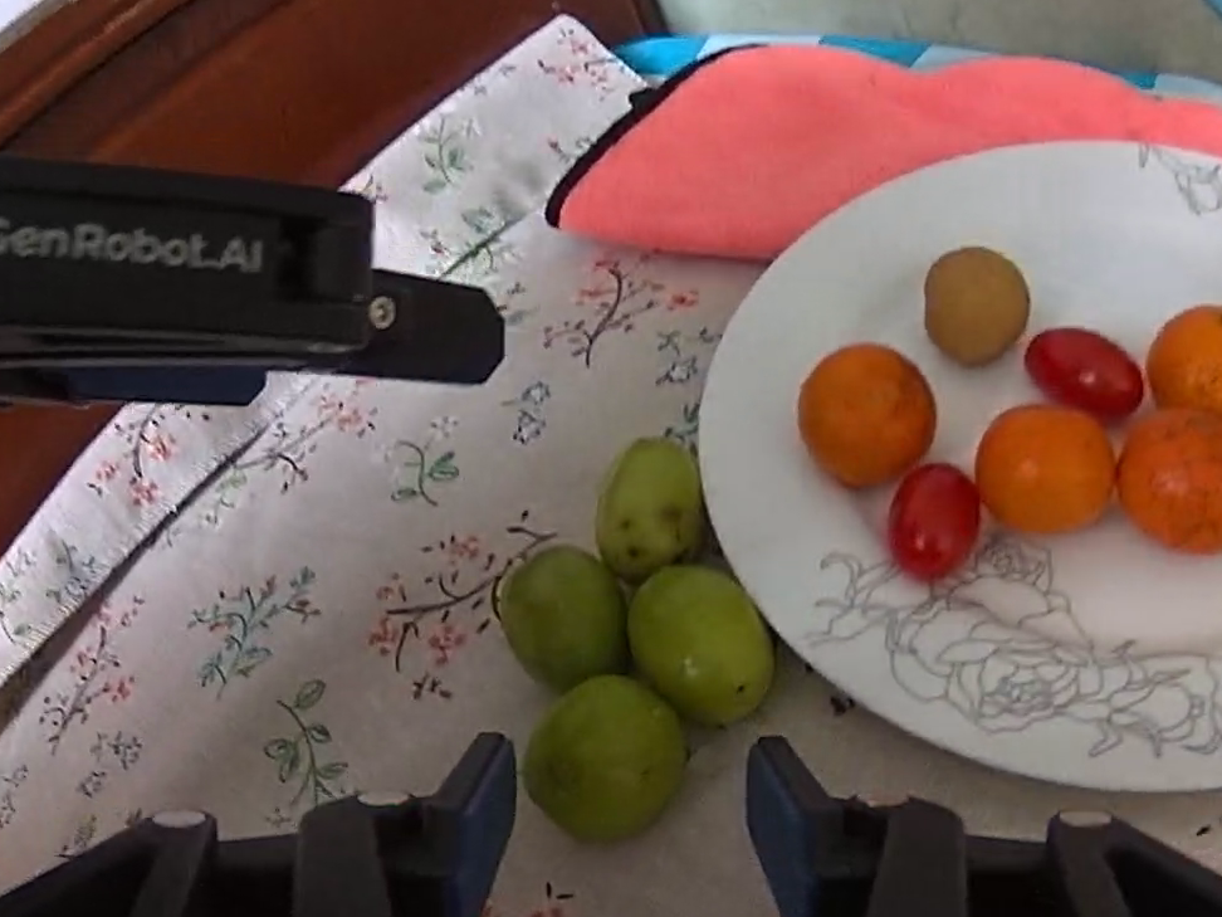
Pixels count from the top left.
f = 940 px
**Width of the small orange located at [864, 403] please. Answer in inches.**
roughly 1.2 inches

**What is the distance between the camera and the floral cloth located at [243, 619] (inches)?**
roughly 10.7 inches

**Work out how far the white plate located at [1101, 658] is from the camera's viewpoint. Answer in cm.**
roughly 16.3 centimeters

